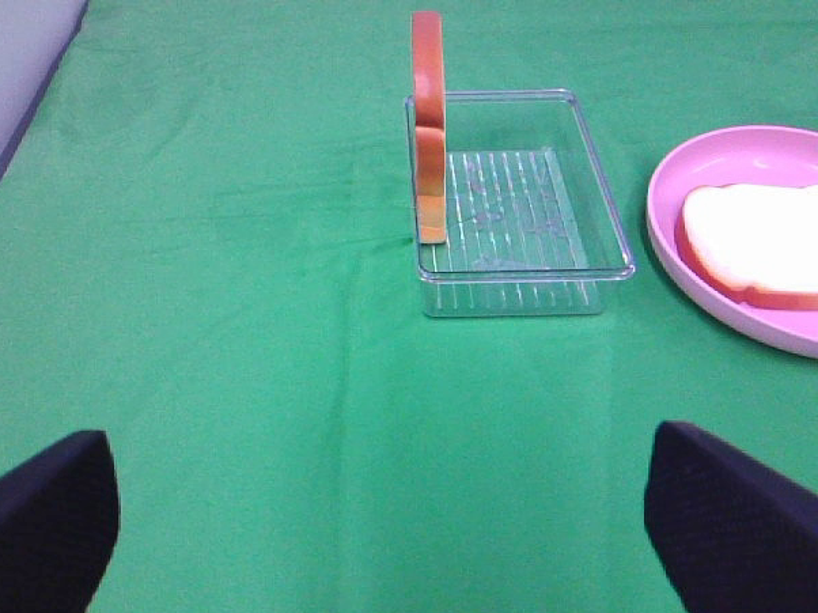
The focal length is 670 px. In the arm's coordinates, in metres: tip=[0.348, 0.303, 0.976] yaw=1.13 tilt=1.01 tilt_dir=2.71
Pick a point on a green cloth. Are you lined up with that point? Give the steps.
Green cloth: pixel (353, 472)
Spot straight below the gripper: below the picture
Gap right in the picture: about -0.012 m
Gap up in the picture: about 0.103 m
Picture right, in the arm's axes = (cos(yaw), sin(yaw)) = (cos(1.13), sin(1.13)) = (0.427, 0.904)
Picture up, in the arm's axes = (-sin(yaw), cos(yaw)) = (-0.904, 0.427)
Move = gap right * picture right + gap up * picture up = -0.012 * (0.427, 0.904) + 0.103 * (-0.904, 0.427) = (-0.098, 0.033) m
Target = tip + move = (0.348, 0.303) + (-0.098, 0.033) = (0.250, 0.336) m
Length of the move = sqrt((-0.098)^2 + 0.033^2) = 0.103 m
Lined up (within 0.02 m)? 0.103 >= 0.02, so no
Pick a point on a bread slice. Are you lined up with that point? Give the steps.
Bread slice: pixel (746, 237)
Spot straight below the gripper: below the picture
Gap right in the picture: about 0.248 m
Gap up in the picture: about 0.261 m
Picture right, in the arm's axes = (cos(yaw), sin(yaw)) = (cos(1.13), sin(1.13)) = (0.427, 0.904)
Picture up, in the arm's axes = (-sin(yaw), cos(yaw)) = (-0.904, 0.427)
Move = gap right * picture right + gap up * picture up = 0.248 * (0.427, 0.904) + 0.261 * (-0.904, 0.427) = (-0.130, 0.336) m
Target = tip + move = (0.348, 0.303) + (-0.130, 0.336) = (0.218, 0.639) m
Length of the move = sqrt((-0.130)^2 + 0.336^2) = 0.360 m
Lined up (within 0.02 m)? 0.360 >= 0.02, so no
